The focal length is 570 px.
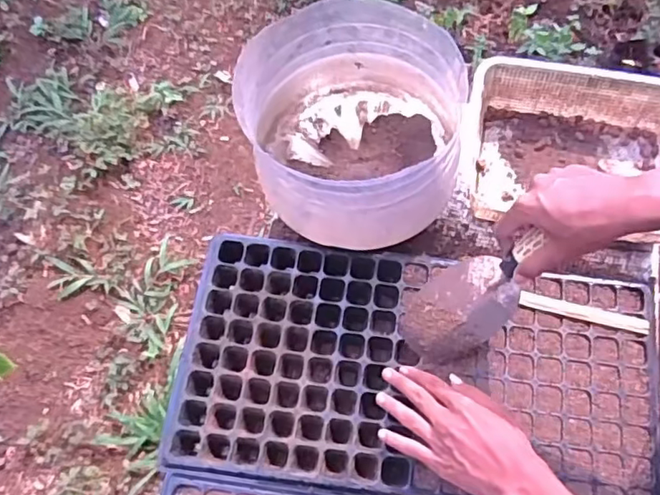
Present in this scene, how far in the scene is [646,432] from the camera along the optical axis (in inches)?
23.02

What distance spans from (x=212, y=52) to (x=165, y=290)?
0.817 m

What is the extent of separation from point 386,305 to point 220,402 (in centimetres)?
21.5

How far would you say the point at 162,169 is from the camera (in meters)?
1.664

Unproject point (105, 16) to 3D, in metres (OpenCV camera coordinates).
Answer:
(-0.697, -0.722, 1.886)

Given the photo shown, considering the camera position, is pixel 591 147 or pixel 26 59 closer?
pixel 591 147

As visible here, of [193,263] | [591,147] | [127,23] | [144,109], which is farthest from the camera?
[127,23]

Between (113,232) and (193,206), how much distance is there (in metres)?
0.215

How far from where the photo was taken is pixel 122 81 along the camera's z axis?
179.7 centimetres

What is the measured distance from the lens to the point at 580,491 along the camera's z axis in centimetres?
56.5

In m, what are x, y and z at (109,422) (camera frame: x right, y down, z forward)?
(-0.494, 0.395, 1.320)

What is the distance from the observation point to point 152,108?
1.712 m

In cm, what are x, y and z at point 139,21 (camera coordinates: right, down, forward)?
(-60.2, -71.8, 190.8)

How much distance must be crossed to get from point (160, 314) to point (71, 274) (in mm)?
232

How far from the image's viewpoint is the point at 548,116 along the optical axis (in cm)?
78.8

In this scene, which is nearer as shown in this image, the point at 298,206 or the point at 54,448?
the point at 298,206

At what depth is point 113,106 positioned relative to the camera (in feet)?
5.467

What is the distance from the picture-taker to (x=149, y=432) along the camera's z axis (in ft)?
4.343

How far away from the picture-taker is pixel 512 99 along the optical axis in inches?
30.93

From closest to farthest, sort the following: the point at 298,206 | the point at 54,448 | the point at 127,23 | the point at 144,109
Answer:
the point at 298,206 < the point at 54,448 < the point at 144,109 < the point at 127,23

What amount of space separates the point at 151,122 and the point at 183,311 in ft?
1.896

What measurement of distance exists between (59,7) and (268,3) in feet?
2.117

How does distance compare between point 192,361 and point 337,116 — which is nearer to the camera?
point 192,361
